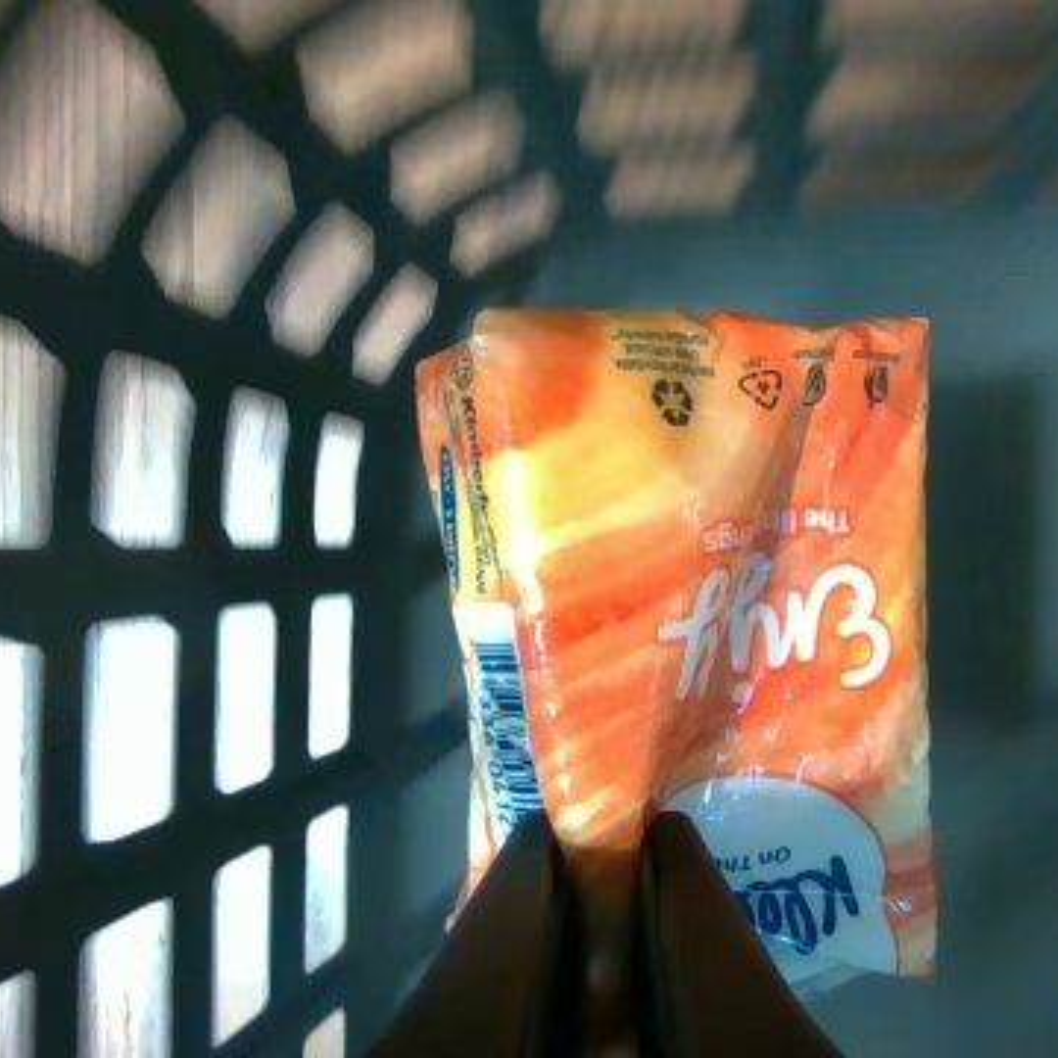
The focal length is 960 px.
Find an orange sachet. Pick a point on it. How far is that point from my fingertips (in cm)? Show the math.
Where the fingertips would meet: at (579, 868), depth ≈ 9.5 cm
Orange sachet: at (677, 456), depth ≈ 8.4 cm
Forward = object depth - fingertip depth = 8.4 - 9.5 = -1.1 cm
Right of the fingertips ≈ 0.9 cm
Down from the fingertips ≈ -4.0 cm
Total distance = √(forward² + right² + down²) = √((-1.1)² + 0.9² + (-4.0)²) = 4.2 cm
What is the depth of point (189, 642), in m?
0.125
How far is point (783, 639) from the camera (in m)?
0.098
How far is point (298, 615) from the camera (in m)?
0.145
